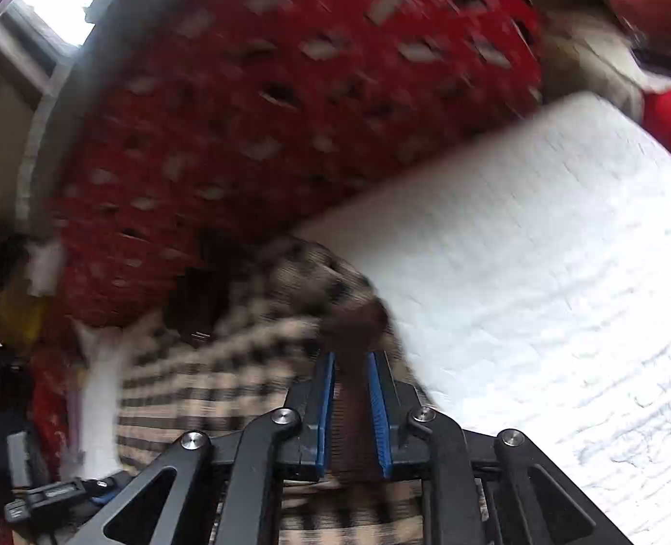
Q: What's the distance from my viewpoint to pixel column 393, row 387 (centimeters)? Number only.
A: 9.0
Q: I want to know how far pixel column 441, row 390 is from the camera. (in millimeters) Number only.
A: 149
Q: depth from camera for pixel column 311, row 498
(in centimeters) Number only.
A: 13.2
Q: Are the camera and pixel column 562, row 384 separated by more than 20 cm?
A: no
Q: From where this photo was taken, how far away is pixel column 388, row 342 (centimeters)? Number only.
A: 17.4
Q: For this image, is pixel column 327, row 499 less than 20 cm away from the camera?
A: yes
